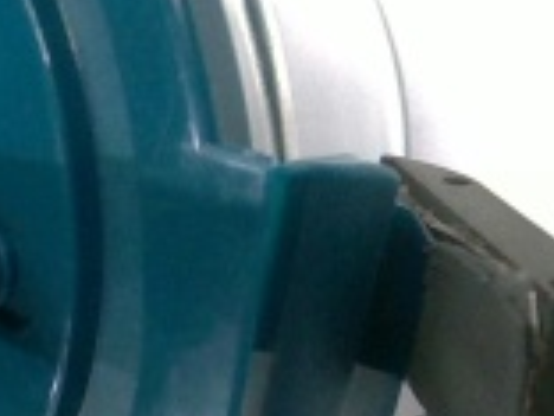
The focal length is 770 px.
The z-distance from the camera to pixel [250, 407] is seven centimetres.
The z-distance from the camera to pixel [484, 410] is eight centimetres.
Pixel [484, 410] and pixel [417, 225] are two centimetres apart.
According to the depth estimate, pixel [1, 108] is nine centimetres from the camera.
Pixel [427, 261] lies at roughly nine centimetres from the camera.
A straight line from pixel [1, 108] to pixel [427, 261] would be five centimetres long.
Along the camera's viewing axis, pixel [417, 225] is nine centimetres out.
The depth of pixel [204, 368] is seven centimetres.
